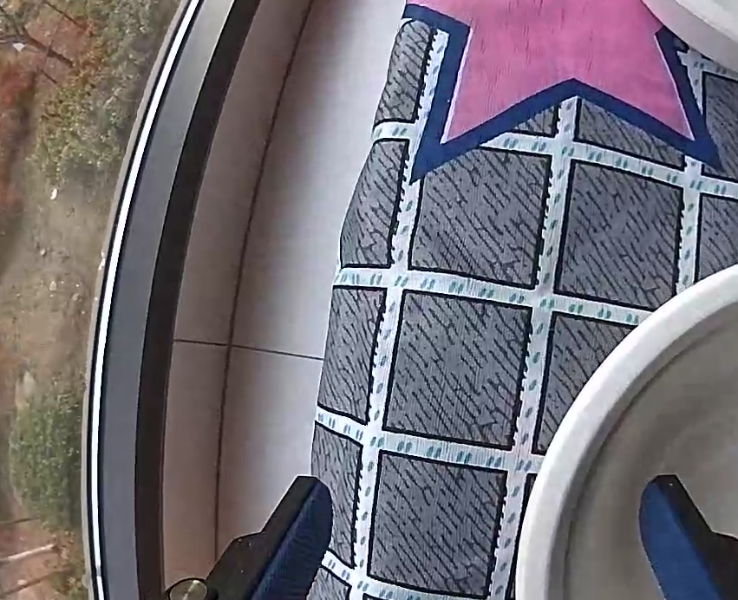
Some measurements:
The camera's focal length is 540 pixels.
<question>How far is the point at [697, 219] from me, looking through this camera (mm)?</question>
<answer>134 millimetres</answer>
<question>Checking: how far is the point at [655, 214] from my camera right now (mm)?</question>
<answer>137 millimetres</answer>
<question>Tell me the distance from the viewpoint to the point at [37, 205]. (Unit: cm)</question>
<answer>60.7 centimetres</answer>
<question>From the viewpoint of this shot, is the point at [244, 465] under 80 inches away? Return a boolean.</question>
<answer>True</answer>
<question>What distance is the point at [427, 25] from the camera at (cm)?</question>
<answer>16.0 centimetres</answer>
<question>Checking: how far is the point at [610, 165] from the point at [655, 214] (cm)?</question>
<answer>1.9 centimetres</answer>
